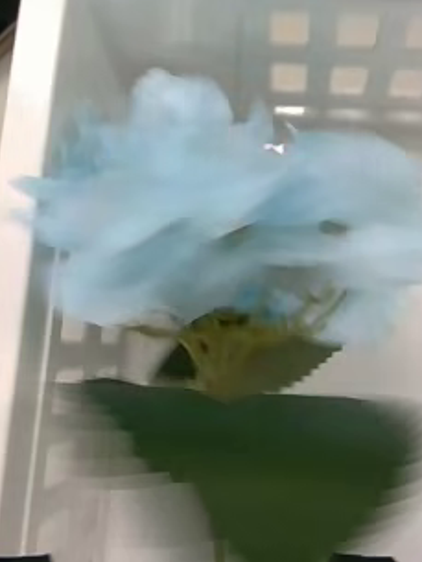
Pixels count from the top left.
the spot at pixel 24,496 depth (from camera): 24 cm
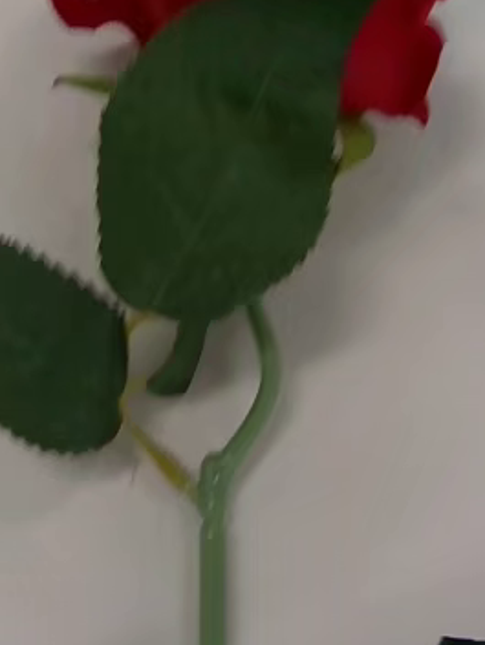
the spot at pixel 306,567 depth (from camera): 16 cm
